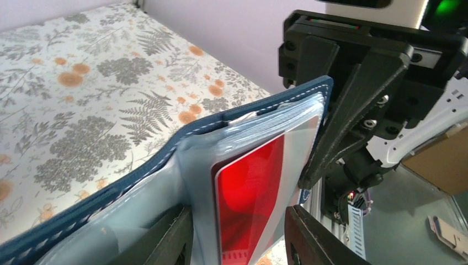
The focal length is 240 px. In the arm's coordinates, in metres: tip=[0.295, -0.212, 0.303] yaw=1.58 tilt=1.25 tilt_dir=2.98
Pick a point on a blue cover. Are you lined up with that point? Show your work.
Blue cover: at (21, 250)
Spot straight below the gripper: (239, 218)
Offset right in the picture ≈ -0.060 m
Offset up in the picture ≈ -0.023 m
Picture right, in the arm's axes = (cos(yaw), sin(yaw)) = (cos(1.58), sin(1.58)) = (-0.009, 1.000)
Picture up, in the arm's axes = (-sin(yaw), cos(yaw)) = (-1.000, -0.009)
Move = offset right × picture right + offset up × picture up = -0.060 × (-0.009, 1.000) + (-0.023) × (-1.000, -0.009) = (0.024, -0.060) m
New position = tip + move = (0.295, -0.212) + (0.024, -0.060) = (0.319, -0.272) m
Length of the move = √(0.024² + (-0.060)²) = 0.065 m
Lined up (within 0.02 m)? 0.065 ≥ 0.02, so no
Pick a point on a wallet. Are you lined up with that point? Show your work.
Wallet: at (229, 133)
Spot straight below the gripper: (239, 218)
Offset right in the picture ≈ -0.018 m
Offset up in the picture ≈ 0.012 m
Picture right, in the arm's axes = (cos(yaw), sin(yaw)) = (cos(1.58), sin(1.58)) = (-0.009, 1.000)
Picture up, in the arm's axes = (-sin(yaw), cos(yaw)) = (-1.000, -0.009)
Move = offset right × picture right + offset up × picture up = -0.018 × (-0.009, 1.000) + 0.012 × (-1.000, -0.009) = (-0.012, -0.018) m
New position = tip + move = (0.295, -0.212) + (-0.012, -0.018) = (0.283, -0.230) m
Length of the move = √((-0.012)² + (-0.018)²) = 0.022 m
Lined up (within 0.02 m)? 0.022 ≥ 0.02, so no
